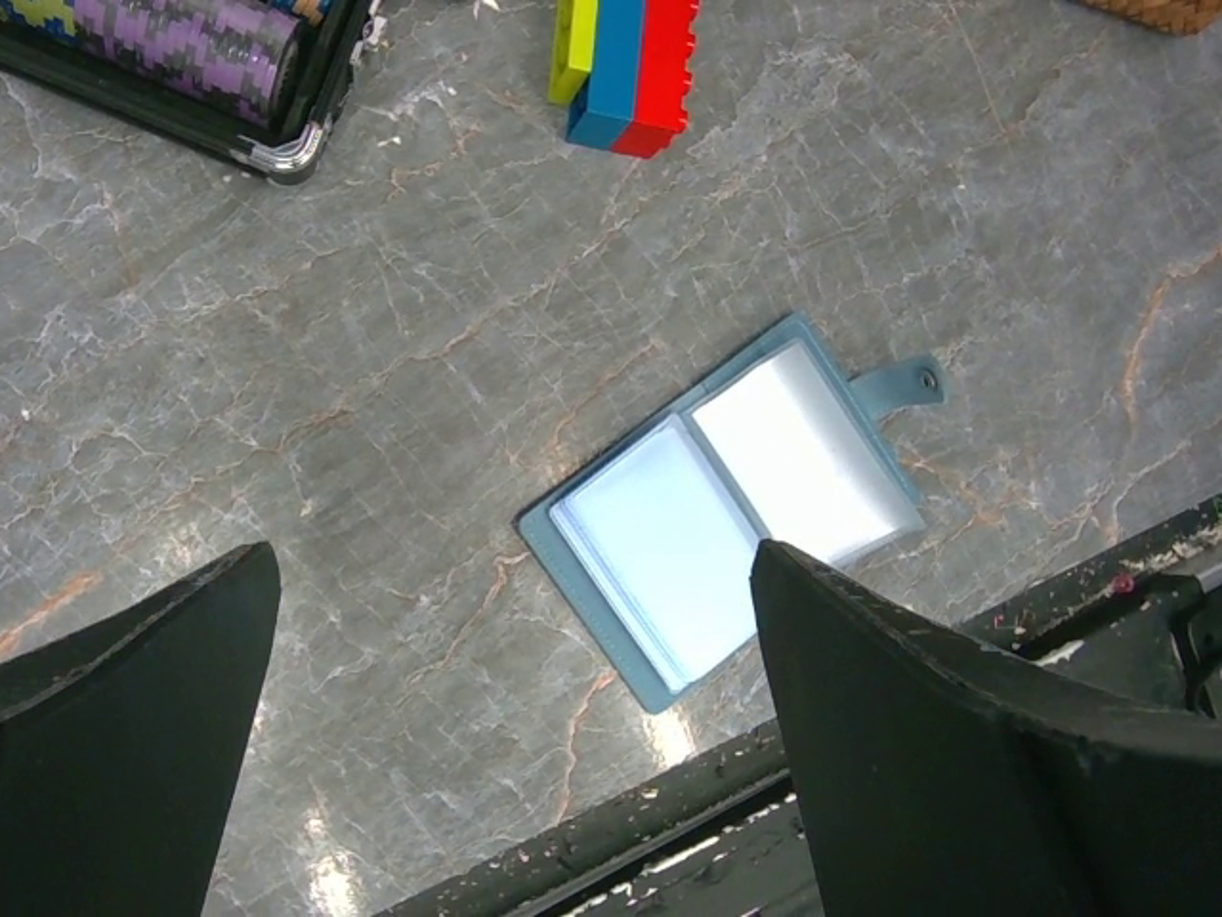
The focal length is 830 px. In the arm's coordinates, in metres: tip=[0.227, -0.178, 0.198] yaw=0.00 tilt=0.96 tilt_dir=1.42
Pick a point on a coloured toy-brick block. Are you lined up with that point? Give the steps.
Coloured toy-brick block: at (564, 42)
Going straight down, the gripper lands at: (423, 536)
Gap right in the image ≈ 0.052 m
Gap up in the image ≈ 0.194 m
Image right, in the arm's axes = (cos(yaw), sin(yaw)) = (cos(0.00), sin(0.00)) = (1.000, 0.000)
Image up, in the arm's axes = (-sin(yaw), cos(yaw)) = (0.000, 1.000)
Move = gap right × image right + gap up × image up = 0.052 × (1.000, 0.000) + 0.194 × (0.000, 1.000) = (0.052, 0.194) m
Goal = tip + move = (0.227, -0.178) + (0.052, 0.194) = (0.279, 0.016) m
Distance to move = √(0.052² + 0.194²) = 0.201 m
Lined up (within 0.02 m)? 0.201 ≥ 0.02, so no
